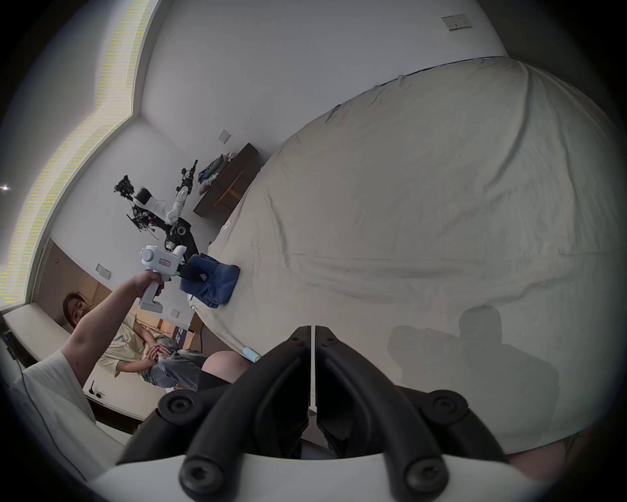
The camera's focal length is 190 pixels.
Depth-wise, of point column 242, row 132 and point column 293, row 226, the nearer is point column 293, row 226.
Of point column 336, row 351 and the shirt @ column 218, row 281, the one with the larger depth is the shirt @ column 218, row 281.
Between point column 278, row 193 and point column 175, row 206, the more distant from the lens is point column 175, row 206.
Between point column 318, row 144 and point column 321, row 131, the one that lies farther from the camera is point column 321, row 131.
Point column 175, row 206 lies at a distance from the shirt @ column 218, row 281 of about 45 inches.
